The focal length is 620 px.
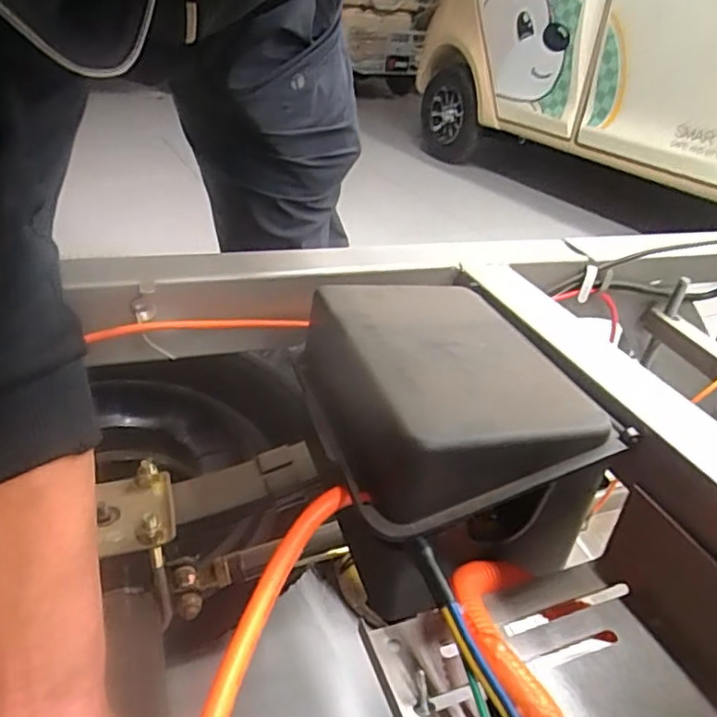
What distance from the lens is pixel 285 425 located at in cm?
61.8

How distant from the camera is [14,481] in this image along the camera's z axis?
0.973ft

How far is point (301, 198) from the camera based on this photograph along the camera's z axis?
2.205 ft

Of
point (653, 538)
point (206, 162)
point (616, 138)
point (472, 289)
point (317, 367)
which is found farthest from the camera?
point (616, 138)

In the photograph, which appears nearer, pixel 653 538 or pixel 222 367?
pixel 653 538

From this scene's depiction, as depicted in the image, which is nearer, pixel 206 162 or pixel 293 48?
pixel 293 48

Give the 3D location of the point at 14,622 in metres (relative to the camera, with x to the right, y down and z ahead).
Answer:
(-0.167, 0.128, 0.303)

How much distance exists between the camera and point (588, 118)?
2639 mm

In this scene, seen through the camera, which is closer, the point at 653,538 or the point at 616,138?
the point at 653,538

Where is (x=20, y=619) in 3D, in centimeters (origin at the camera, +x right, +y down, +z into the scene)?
(-16.5, 12.7, 30.3)

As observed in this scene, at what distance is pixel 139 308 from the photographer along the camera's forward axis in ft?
1.289

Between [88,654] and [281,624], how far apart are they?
511 millimetres

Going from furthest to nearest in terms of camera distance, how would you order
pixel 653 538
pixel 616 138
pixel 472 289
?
pixel 616 138, pixel 472 289, pixel 653 538

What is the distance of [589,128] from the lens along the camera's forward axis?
8.641 feet

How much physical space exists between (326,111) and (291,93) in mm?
41

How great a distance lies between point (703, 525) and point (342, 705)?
1.916 feet

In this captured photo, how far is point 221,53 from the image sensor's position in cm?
57.1

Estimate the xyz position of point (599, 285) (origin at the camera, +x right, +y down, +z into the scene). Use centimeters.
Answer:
(19.9, -6.0, 51.5)

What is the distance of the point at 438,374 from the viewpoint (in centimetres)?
32.3

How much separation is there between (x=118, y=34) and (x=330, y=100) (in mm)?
316

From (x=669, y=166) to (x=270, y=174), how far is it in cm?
211.1

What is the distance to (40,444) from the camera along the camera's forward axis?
0.305 m

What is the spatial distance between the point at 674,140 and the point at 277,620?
2262 mm
